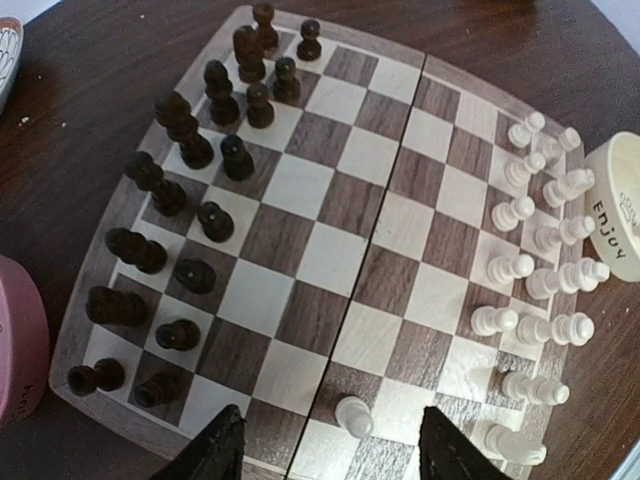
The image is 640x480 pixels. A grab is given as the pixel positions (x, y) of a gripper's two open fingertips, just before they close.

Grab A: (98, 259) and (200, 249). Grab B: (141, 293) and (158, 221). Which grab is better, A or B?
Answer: B

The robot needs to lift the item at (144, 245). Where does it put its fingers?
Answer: [[123, 267], [169, 241]]

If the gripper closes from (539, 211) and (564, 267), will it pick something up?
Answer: No

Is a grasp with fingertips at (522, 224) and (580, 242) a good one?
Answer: Yes

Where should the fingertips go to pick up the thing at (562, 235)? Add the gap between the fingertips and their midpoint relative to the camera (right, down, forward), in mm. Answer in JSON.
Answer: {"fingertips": [[554, 216], [558, 260]], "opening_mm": 28, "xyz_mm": [135, -7, 169]}

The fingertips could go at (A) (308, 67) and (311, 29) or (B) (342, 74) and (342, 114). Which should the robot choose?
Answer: A

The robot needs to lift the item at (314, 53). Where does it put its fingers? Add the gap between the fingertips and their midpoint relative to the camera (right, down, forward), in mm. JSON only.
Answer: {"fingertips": [[292, 67], [326, 30]], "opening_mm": 43, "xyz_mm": [-12, -127, 187]}

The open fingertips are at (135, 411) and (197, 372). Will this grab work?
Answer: Yes

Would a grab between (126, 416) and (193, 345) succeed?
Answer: No

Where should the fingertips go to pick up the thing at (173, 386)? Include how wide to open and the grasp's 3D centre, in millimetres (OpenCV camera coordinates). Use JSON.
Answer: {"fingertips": [[155, 410], [174, 368]], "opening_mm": 25, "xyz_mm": [-78, 66, 137]}

